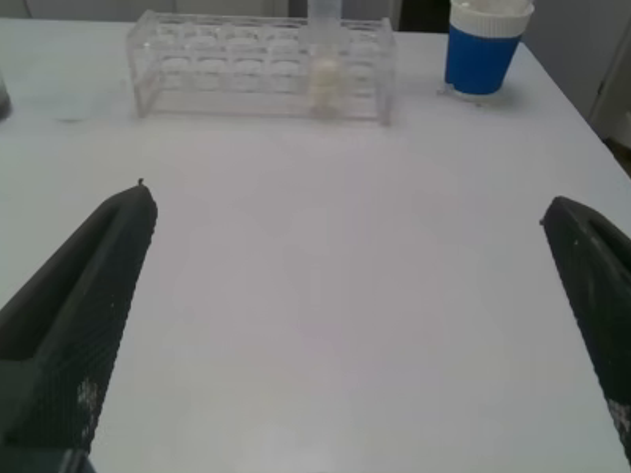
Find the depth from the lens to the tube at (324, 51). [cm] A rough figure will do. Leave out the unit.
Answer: 46
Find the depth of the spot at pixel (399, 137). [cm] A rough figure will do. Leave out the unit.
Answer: 47
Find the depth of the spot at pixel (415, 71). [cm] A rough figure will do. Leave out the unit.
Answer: 57
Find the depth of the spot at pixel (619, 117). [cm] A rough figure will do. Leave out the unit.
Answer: 172
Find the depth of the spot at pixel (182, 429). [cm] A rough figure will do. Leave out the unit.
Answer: 26
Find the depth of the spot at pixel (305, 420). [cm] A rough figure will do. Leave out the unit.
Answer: 26
